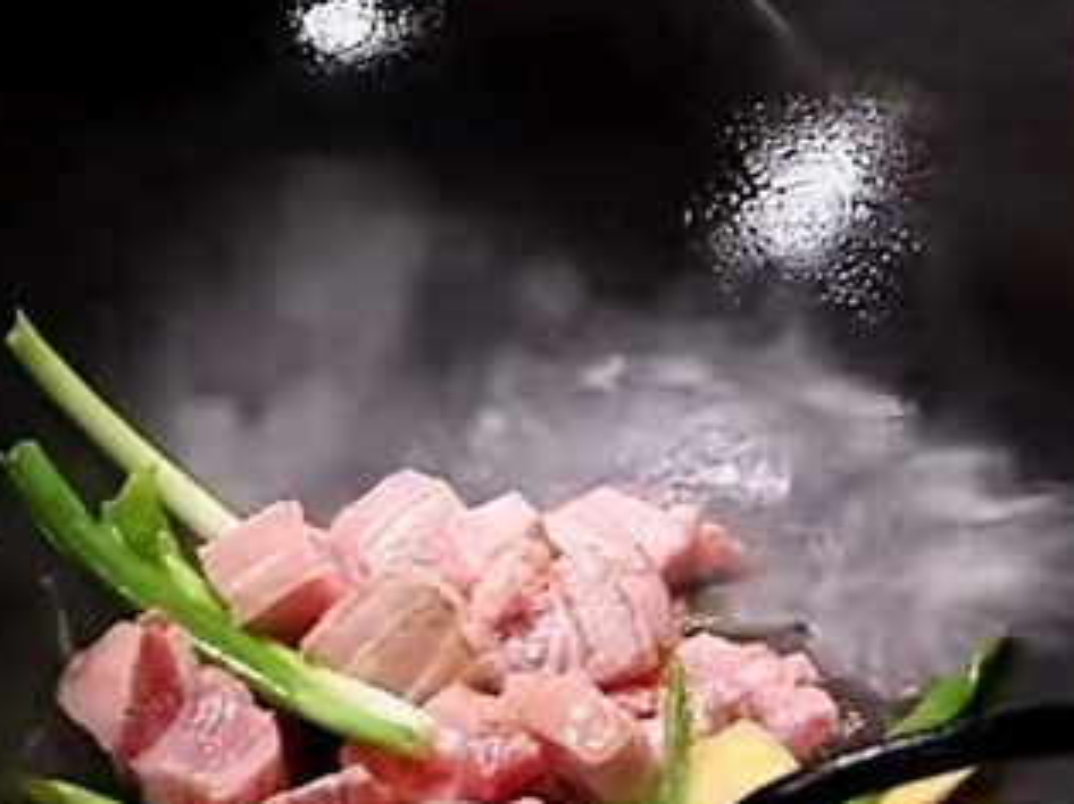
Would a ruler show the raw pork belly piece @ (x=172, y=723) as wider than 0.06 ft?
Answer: Yes.
